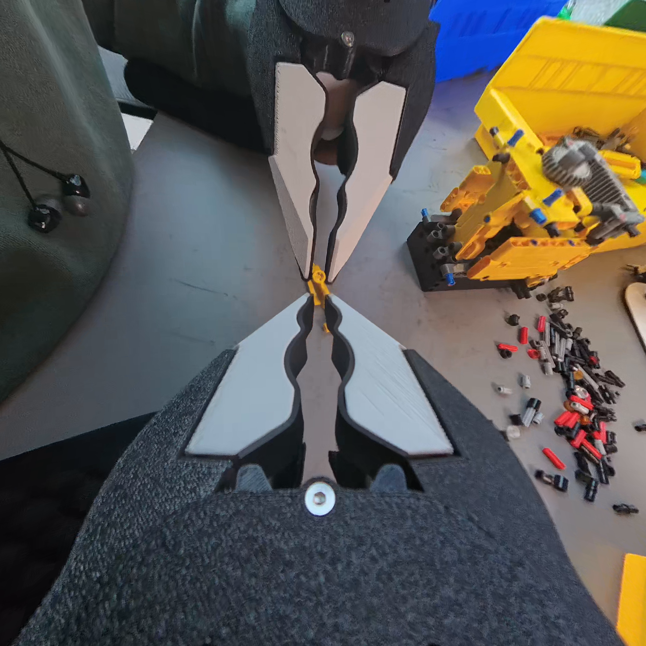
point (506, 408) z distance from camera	207 mm
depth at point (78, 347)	166 mm
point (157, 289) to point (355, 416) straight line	177 mm
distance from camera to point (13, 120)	133 mm
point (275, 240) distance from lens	224 mm
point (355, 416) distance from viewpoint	72 mm
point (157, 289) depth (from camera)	189 mm
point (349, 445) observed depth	74 mm
